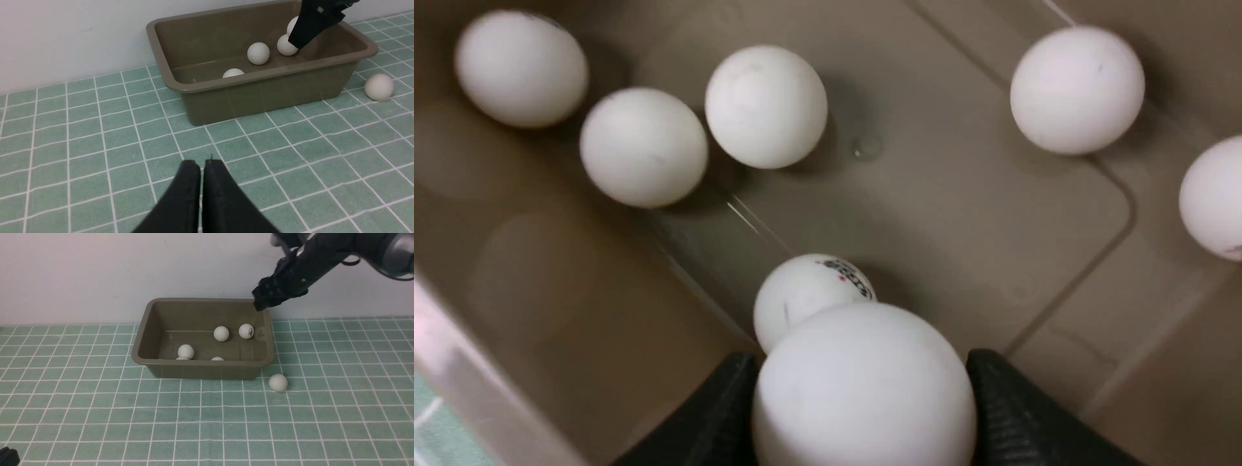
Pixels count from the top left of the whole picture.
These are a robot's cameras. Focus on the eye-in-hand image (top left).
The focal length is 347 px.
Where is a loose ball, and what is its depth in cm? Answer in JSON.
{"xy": [379, 87], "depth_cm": 51.2}
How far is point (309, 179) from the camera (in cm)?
41.2
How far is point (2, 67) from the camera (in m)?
0.57
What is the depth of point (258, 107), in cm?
50.1
